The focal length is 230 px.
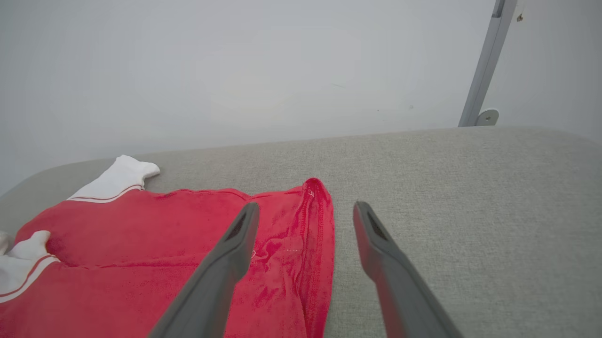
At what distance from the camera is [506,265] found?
0.188 m

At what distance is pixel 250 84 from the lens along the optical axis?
18.62 inches

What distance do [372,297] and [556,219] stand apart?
0.639ft

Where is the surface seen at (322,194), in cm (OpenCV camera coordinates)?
(2.4, 2.9, 25.6)

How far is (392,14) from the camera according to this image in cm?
37.0

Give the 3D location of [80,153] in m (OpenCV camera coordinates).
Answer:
(-0.618, -0.041, 0.629)

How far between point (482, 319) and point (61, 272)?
0.388 m

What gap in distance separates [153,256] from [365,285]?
0.214 meters

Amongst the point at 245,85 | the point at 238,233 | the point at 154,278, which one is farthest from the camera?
the point at 245,85

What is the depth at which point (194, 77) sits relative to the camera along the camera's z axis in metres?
0.467

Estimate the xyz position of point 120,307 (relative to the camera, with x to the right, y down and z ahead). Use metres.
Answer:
(-0.163, 0.126, 0.201)

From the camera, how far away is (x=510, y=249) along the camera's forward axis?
19.6 centimetres

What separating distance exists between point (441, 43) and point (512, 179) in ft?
0.885

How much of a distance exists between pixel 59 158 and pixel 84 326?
705 millimetres

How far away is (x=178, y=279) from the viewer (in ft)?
0.706

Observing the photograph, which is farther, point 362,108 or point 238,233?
point 362,108

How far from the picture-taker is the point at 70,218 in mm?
295

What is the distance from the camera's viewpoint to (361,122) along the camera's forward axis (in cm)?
51.3

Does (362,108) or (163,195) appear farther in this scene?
(362,108)

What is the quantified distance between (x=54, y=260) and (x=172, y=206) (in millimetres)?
130

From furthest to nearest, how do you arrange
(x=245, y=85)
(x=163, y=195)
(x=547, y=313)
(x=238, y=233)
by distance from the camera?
(x=245, y=85)
(x=163, y=195)
(x=547, y=313)
(x=238, y=233)

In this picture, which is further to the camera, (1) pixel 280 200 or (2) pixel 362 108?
(2) pixel 362 108

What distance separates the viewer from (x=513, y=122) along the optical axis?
0.529 meters
